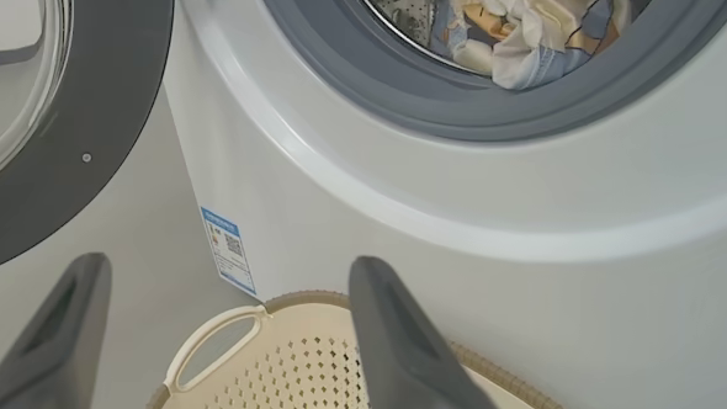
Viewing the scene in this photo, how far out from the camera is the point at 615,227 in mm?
407

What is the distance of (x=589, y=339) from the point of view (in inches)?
17.54

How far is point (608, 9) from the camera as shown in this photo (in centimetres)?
47.3

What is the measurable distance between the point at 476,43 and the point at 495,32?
1.7 cm

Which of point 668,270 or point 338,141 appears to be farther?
point 338,141

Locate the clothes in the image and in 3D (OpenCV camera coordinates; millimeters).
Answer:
(540, 26), at (113, -118, 447)

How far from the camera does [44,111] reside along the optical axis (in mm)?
444

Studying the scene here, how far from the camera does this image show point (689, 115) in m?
0.35

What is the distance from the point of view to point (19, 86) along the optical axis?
0.42m

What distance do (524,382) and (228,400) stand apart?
251 mm

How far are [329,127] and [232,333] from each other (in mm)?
204

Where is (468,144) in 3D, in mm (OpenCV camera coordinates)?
(69, -41, 453)

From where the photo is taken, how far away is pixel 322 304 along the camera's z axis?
0.57 m

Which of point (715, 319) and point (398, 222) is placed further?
point (398, 222)

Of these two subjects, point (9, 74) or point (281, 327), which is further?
point (281, 327)

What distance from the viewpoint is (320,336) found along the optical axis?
1.926 ft

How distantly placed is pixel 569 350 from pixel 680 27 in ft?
0.74

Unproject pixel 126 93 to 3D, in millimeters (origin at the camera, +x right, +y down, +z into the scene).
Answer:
(-200, -96, 489)
